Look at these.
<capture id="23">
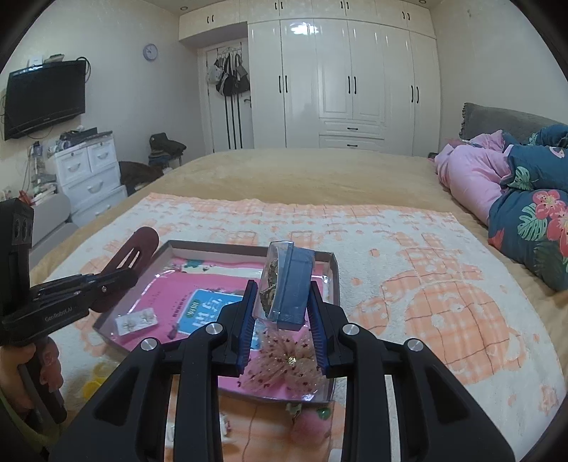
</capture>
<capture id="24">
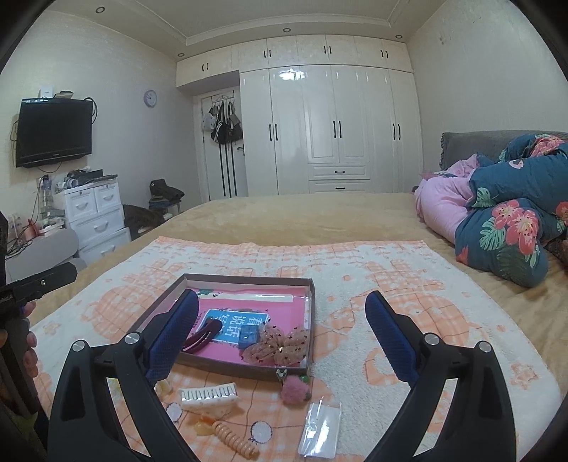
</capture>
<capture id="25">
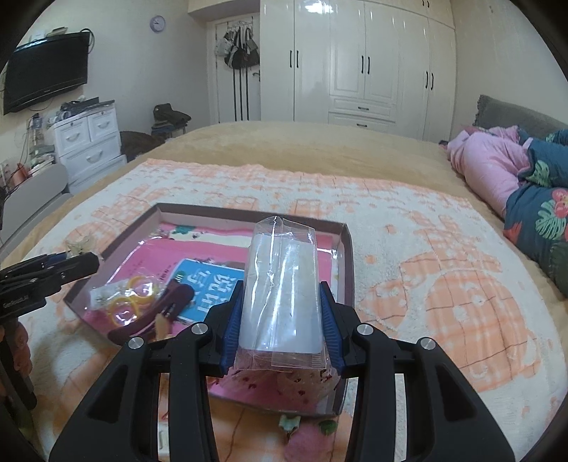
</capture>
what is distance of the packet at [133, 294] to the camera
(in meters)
0.19 m
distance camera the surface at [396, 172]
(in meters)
0.58 m
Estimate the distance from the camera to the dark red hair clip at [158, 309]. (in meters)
0.18 m
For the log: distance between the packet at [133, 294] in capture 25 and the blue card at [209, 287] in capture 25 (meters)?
0.09 m
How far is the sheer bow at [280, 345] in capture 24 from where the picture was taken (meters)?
0.29 m
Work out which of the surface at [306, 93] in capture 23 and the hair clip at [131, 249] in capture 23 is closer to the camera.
The hair clip at [131, 249] in capture 23
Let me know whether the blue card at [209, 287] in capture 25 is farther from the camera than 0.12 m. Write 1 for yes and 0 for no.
1
